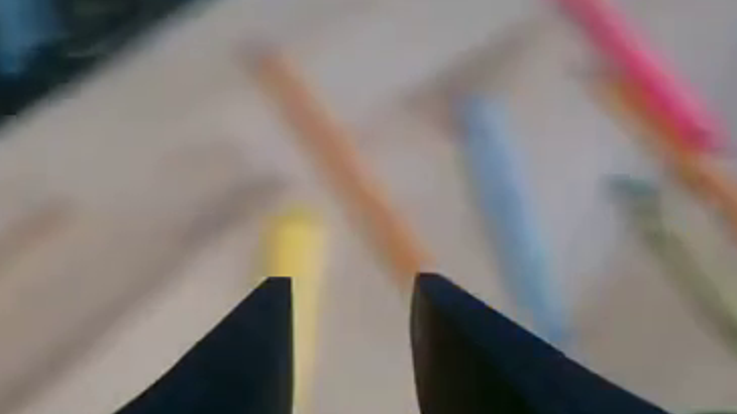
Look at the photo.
approach-axis distance from the fingertips to the pink pen	0.26 m
forward TCP travel left to the orange pencil near (707, 180)	0.19 m
the orange pencil near (707, 180) sideways correction	right 0.19 m
required lateral move for the pink pen	right
